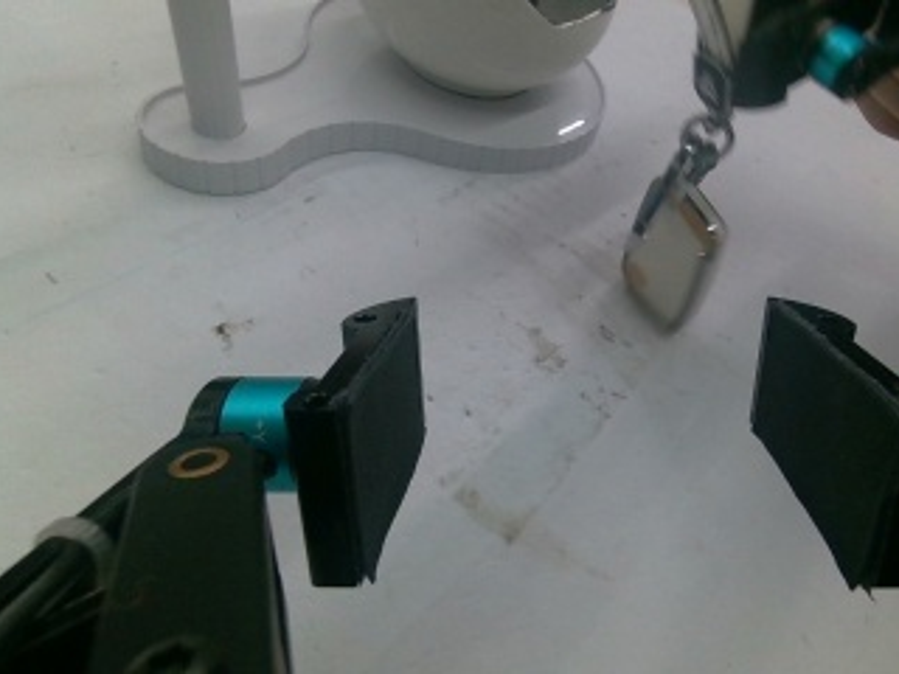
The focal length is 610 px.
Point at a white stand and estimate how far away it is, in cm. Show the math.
Pixel: (344, 102)
Endpoints: (155, 96), (602, 96)
Apparent size = 602 − 155 = 447 px
Physical size ≈ 22.8 cm
Distance from the camera = focal length × physical size / apparent size = 610 × 22.8 / 447 = 31.1 cm
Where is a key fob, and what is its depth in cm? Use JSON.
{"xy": [678, 231], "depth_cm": 24.0}
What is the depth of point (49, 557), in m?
0.06
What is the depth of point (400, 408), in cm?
9.8
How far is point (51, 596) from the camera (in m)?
0.06
